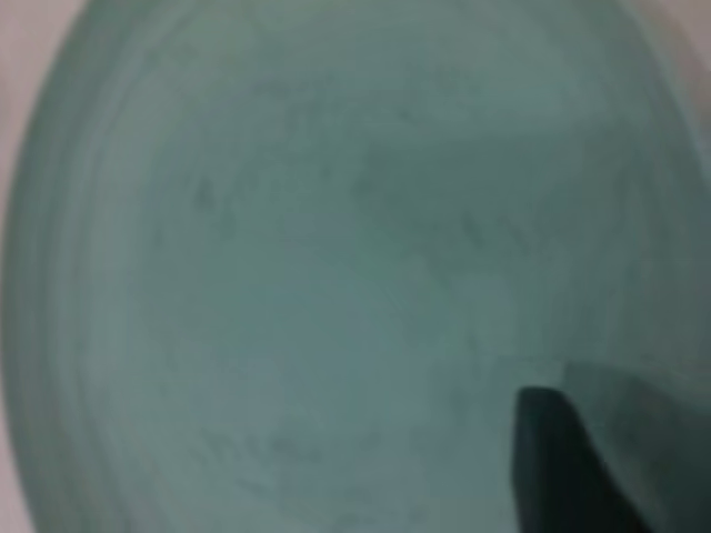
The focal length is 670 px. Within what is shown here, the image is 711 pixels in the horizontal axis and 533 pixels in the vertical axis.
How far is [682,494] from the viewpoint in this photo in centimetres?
12.2

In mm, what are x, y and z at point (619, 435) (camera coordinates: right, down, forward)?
(48, 29, 122)

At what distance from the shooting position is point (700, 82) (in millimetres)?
118

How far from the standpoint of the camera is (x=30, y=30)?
0.696ft

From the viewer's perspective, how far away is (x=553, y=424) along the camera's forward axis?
110 mm

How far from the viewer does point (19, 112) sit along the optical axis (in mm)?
215

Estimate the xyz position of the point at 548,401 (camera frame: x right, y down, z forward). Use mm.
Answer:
(35, 23, 118)

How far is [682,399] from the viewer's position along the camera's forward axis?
0.121 m

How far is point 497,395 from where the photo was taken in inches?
5.24

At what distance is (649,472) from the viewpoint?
120 mm

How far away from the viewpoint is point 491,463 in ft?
0.439
